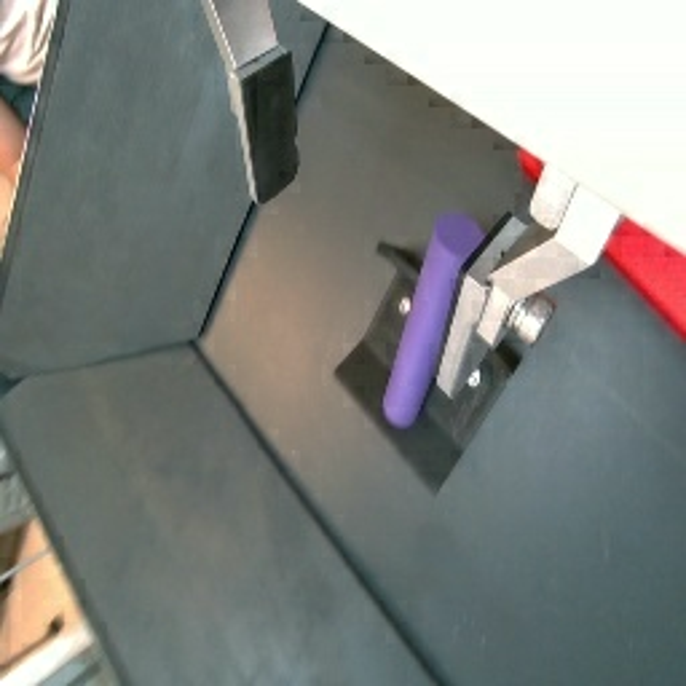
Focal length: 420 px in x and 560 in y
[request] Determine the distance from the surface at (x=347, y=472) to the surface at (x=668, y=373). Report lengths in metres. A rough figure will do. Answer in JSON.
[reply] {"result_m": 0.27}
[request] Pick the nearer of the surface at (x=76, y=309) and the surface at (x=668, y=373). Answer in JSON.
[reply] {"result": "surface at (x=668, y=373)"}
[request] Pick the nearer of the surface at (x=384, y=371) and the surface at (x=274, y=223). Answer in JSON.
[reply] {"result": "surface at (x=384, y=371)"}
